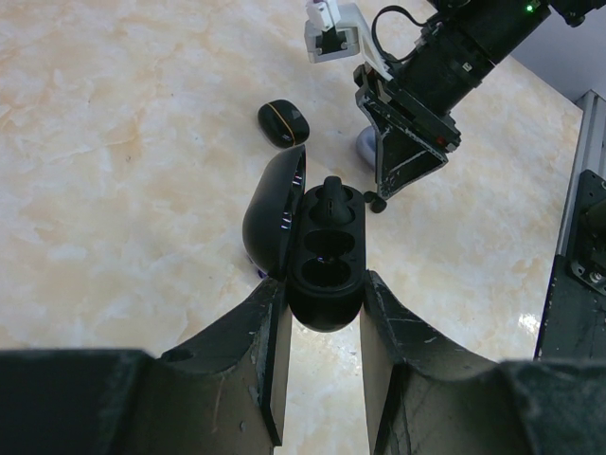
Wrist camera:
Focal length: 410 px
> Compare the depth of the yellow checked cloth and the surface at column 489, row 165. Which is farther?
Not found.
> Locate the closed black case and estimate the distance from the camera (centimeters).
column 282, row 123, 41.2 cm
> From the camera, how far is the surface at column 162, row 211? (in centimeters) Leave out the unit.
35.8
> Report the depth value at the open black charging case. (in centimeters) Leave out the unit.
13.3
